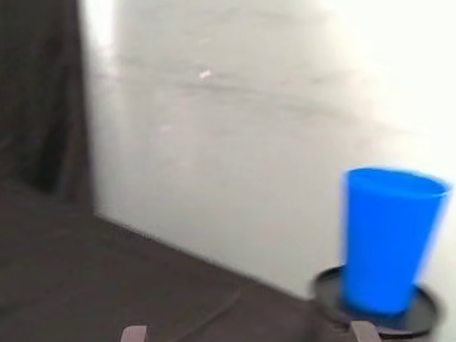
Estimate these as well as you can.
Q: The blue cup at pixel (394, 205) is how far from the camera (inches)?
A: 11.0
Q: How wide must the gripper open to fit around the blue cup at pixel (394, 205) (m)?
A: 0.049
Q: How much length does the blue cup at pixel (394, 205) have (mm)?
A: 94
